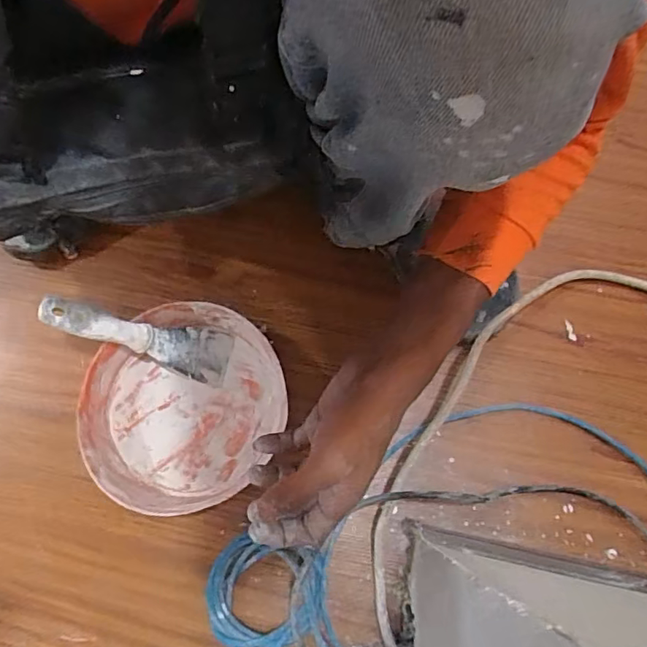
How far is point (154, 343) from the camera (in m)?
0.55
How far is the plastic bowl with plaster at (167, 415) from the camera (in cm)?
56.4
